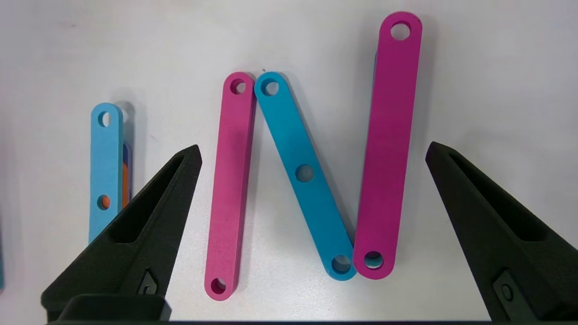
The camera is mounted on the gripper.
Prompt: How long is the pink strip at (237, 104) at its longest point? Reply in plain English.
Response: Estimated 0.127 m.

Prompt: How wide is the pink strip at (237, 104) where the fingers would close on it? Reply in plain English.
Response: It's about 0.018 m across.

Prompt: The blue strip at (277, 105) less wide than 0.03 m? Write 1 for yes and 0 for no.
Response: 1

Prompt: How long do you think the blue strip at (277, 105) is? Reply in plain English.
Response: Probably 0.116 m.

